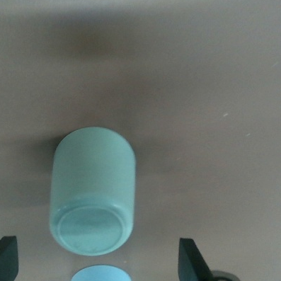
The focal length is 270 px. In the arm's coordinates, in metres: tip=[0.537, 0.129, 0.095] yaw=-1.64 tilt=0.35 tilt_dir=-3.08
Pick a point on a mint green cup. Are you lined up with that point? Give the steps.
Mint green cup: pixel (93, 190)
Spot straight below the gripper: (101, 225)
Error right in the picture ≈ -0.005 m
Error up in the picture ≈ 0.022 m
Picture right, in the arm's axes = (cos(yaw), sin(yaw)) = (cos(-1.64), sin(-1.64)) = (-0.069, -0.998)
Picture up, in the arm's axes = (-sin(yaw), cos(yaw)) = (0.998, -0.069)
Move = error right · picture right + error up · picture up = -0.005 · (-0.069, -0.998) + 0.022 · (0.998, -0.069) = (0.022, 0.003) m
Goal = tip + move = (0.537, 0.129) + (0.022, 0.003) = (0.559, 0.132) m
Length of the move = √(0.022² + 0.003²) = 0.022 m
Lined up (within 0.02 m)? 0.022 ≥ 0.02, so no
